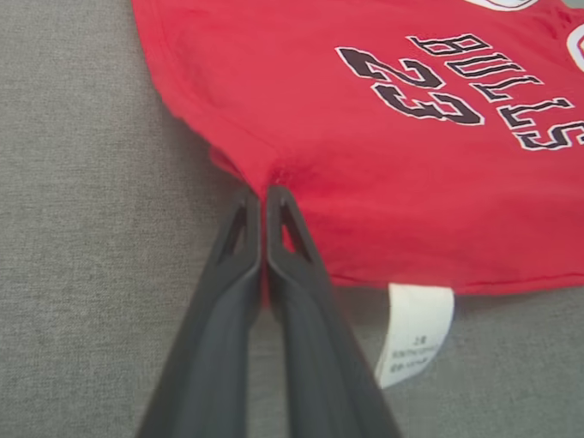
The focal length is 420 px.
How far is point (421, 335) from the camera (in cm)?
13.2
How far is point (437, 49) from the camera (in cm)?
34.8
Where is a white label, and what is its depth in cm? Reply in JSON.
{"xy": [422, 304], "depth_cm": 13.7}
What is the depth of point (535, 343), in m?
0.226
